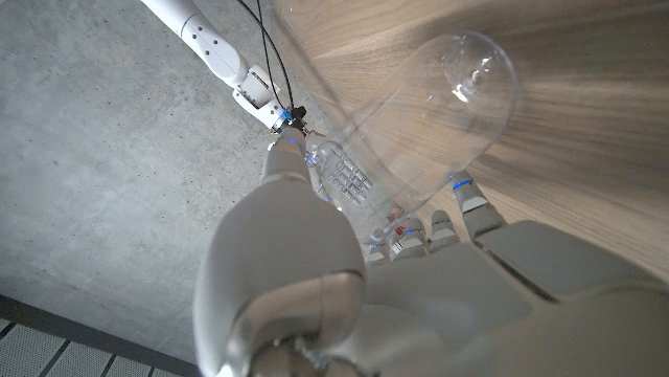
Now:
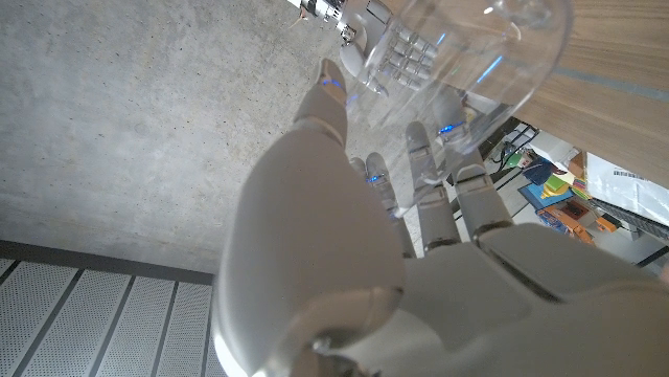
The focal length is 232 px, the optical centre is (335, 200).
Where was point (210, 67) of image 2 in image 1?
[194, 135]
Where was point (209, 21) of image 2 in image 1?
[206, 101]
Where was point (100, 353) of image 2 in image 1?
out of view
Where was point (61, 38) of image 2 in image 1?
[59, 76]
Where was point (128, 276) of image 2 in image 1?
[4, 322]
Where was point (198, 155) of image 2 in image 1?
[153, 205]
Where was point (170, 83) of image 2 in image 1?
[151, 137]
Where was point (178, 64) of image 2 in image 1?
[164, 124]
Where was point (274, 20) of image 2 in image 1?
hidden
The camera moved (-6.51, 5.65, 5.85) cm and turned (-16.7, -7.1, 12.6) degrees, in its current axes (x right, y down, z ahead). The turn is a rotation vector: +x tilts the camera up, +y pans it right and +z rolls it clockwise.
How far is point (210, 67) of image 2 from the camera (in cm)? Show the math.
In image 1: (194, 135)
Lens distortion: small, but non-square pixels can throw off triangulation
Estimated depth ≈ 85.0 cm
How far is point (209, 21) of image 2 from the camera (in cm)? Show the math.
In image 1: (206, 101)
Lens distortion: small, but non-square pixels can throw off triangulation
Estimated depth ≈ 77.9 cm
